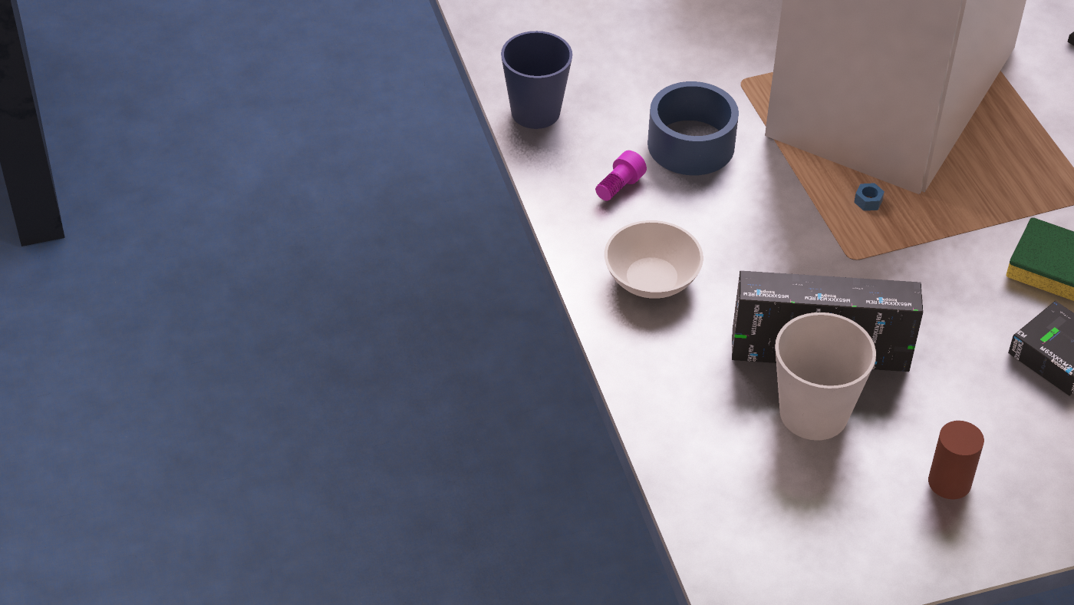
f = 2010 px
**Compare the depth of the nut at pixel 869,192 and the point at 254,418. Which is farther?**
point at 254,418

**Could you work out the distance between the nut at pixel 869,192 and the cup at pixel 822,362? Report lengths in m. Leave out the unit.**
0.27

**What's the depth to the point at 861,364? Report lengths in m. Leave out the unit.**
1.82

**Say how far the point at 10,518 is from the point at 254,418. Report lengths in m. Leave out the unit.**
0.35

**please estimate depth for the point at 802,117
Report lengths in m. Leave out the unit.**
2.07

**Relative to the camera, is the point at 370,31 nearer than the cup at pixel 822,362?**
no

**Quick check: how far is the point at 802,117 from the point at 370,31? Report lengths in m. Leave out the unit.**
1.43

